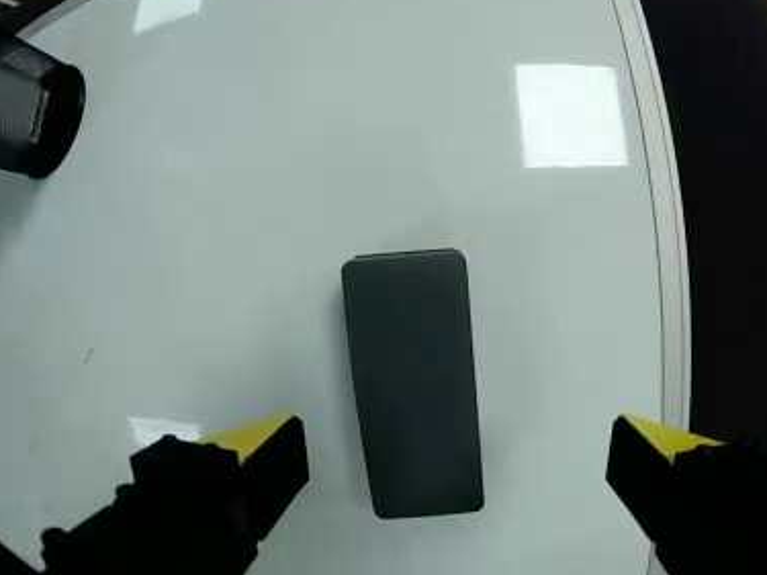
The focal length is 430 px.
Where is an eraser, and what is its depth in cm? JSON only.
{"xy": [416, 377], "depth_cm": 15.8}
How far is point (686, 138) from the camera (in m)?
0.201
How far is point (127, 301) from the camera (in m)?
0.193
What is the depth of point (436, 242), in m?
0.196
